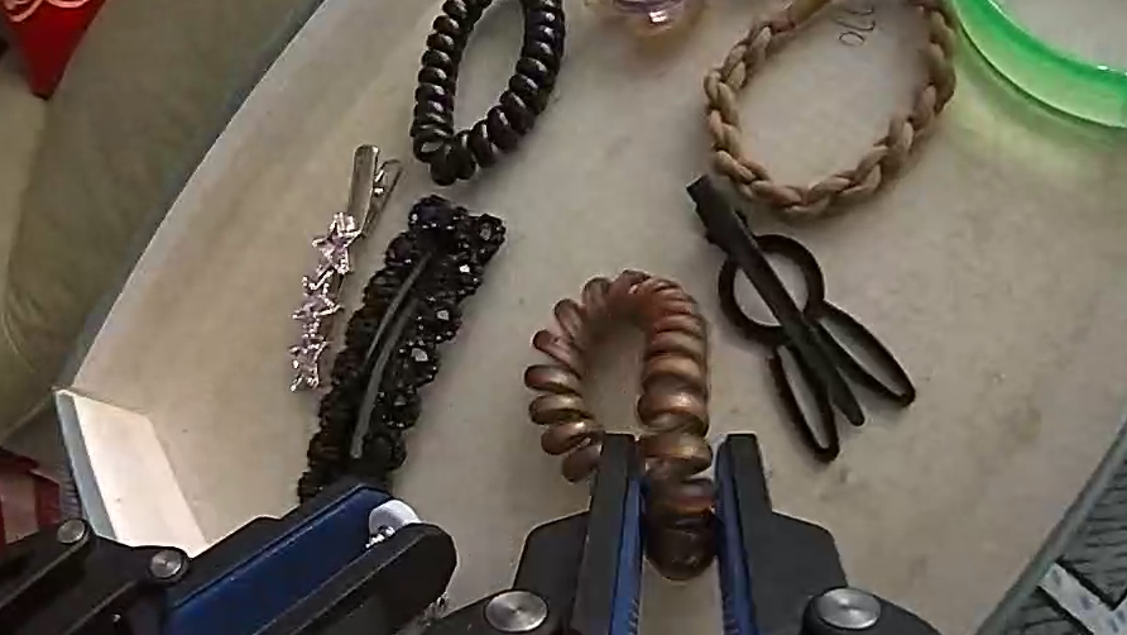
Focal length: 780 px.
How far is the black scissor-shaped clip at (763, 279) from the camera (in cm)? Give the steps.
Real span ≈ 5.4 cm
Endpoints: (694, 184), (863, 418)
Apparent span = √((863 − 694)² + (418 − 184)²) = 289 px
Depth = focal length × real span ÷ apparent span = 780 × 5.4 ÷ 289 = 14.6 cm
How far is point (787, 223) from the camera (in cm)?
14.6
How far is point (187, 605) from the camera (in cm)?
11.1
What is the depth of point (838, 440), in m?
0.129
